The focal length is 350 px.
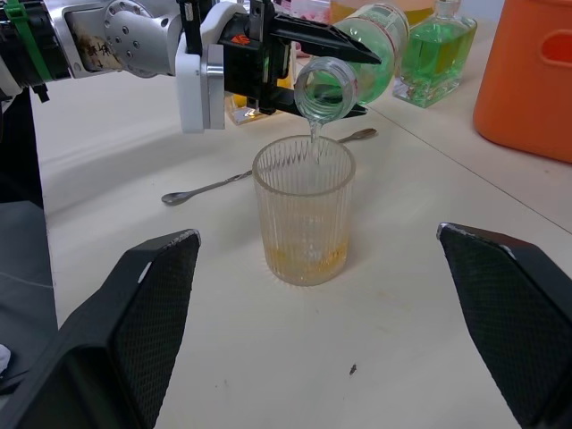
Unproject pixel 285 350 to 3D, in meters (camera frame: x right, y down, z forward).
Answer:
(0.000, 0.092, 0.235)

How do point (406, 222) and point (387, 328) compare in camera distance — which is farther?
point (406, 222)

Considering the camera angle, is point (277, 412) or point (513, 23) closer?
point (277, 412)

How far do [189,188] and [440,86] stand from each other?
34.5 cm

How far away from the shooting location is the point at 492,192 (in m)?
0.34

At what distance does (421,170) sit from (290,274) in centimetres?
19.3

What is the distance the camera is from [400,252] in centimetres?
28.9

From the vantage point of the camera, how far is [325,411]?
207 millimetres

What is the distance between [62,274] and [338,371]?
0.23m

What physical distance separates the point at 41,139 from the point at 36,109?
94 millimetres

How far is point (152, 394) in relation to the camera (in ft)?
0.23

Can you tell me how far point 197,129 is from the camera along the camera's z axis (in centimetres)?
20.9

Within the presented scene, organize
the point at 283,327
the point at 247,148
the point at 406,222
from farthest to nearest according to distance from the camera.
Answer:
the point at 247,148 → the point at 406,222 → the point at 283,327

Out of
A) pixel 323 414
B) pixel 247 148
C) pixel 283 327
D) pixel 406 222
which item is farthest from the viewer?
pixel 247 148

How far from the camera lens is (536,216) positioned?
0.31m

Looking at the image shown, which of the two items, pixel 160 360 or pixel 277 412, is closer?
pixel 160 360

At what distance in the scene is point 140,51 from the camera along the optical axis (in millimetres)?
259

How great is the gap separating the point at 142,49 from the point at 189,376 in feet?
0.76

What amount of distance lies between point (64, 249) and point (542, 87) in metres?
0.46

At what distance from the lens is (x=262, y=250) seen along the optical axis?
0.977 ft

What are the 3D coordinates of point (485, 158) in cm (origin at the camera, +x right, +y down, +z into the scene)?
(21.6, -5.9, 37.3)

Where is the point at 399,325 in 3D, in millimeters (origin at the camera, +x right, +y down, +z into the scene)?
(80, 78, 244)

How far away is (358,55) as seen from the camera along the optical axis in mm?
236
